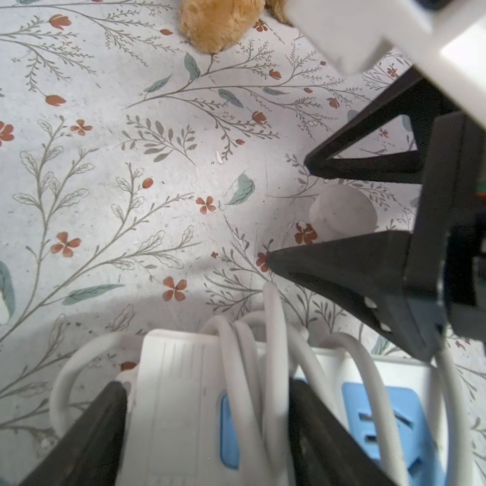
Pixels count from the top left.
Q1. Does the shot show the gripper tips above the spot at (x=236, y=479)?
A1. yes

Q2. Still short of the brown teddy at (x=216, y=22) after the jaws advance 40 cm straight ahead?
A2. no

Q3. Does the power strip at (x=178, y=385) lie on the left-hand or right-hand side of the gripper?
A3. left

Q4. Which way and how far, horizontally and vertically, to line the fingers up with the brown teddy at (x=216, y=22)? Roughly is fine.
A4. 0 cm right; 13 cm up

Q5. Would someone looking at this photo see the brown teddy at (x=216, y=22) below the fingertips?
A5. no

